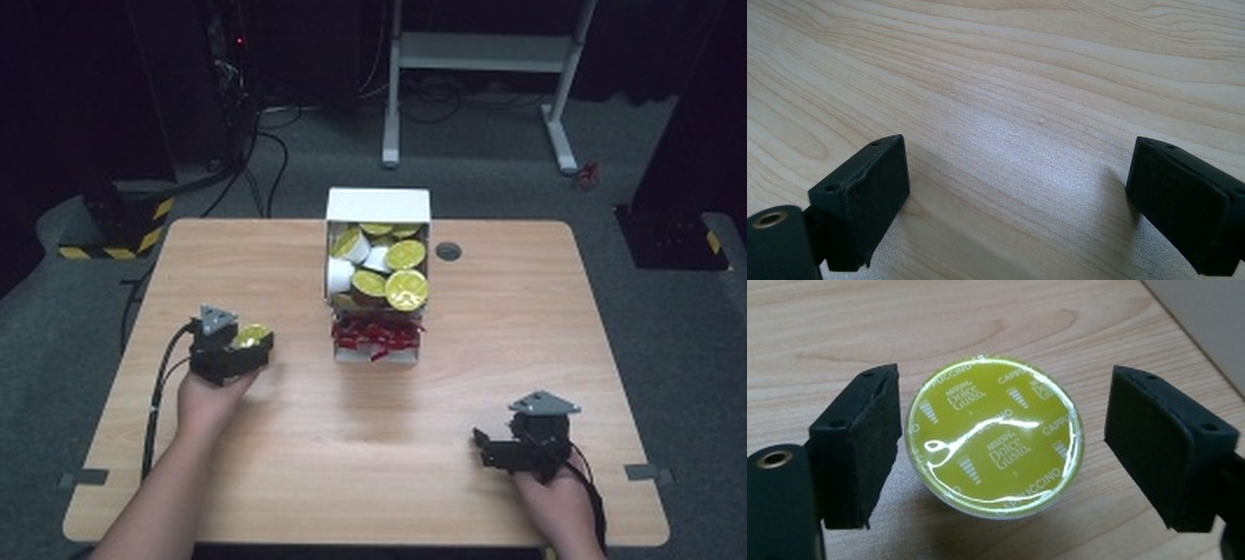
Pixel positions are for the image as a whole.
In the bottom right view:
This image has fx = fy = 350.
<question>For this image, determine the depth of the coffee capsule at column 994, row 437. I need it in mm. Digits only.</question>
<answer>88</answer>
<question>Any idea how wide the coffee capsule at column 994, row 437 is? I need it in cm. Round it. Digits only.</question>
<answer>4</answer>
